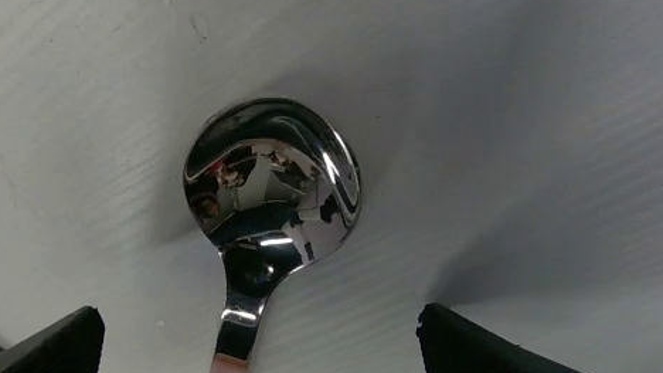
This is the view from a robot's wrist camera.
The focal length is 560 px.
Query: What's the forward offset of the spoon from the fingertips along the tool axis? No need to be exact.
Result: 1 centimetre.
